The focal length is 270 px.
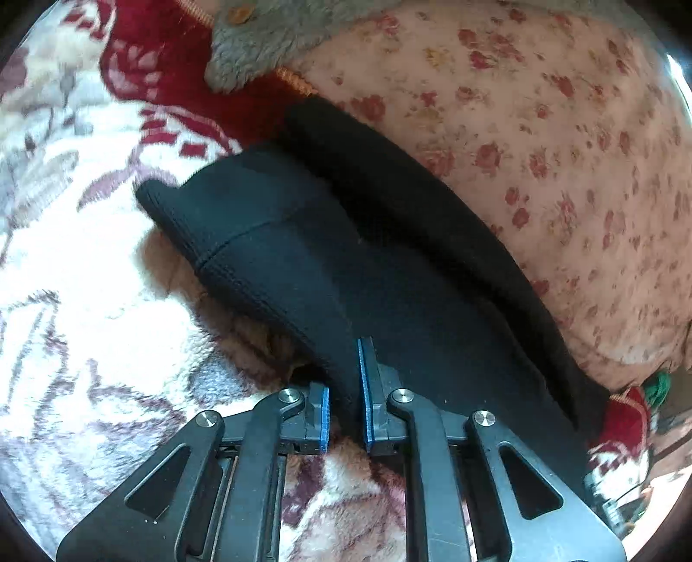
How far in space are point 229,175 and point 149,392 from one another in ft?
0.38

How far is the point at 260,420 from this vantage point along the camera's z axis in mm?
67

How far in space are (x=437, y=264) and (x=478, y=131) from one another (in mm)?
134

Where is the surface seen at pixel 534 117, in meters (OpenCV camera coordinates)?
(0.187, -0.161, 0.170)

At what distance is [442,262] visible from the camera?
181 millimetres

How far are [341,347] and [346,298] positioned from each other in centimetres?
4.8

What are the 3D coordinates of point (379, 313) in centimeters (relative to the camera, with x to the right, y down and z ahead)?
(2.0, 1.7, 14.8)

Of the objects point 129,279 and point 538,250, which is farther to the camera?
point 538,250

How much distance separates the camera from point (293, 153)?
7.08 inches

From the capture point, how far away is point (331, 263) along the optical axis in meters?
0.15

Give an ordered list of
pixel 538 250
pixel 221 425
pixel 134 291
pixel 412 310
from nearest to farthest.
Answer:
1. pixel 221 425
2. pixel 134 291
3. pixel 412 310
4. pixel 538 250

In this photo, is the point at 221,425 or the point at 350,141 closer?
the point at 221,425

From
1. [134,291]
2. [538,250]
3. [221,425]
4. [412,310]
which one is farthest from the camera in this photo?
[538,250]

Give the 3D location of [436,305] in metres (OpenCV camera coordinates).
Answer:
(0.063, 0.015, 0.170)

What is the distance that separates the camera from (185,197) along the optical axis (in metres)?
0.10

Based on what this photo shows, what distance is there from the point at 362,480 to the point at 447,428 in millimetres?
59

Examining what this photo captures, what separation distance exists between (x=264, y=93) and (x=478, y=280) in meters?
0.24

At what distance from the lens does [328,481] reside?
9.2 centimetres

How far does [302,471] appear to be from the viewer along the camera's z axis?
0.09 meters

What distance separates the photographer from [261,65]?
164 mm

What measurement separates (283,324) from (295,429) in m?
0.04

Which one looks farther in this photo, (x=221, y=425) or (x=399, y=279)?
(x=399, y=279)

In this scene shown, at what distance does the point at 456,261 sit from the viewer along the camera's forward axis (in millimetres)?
175
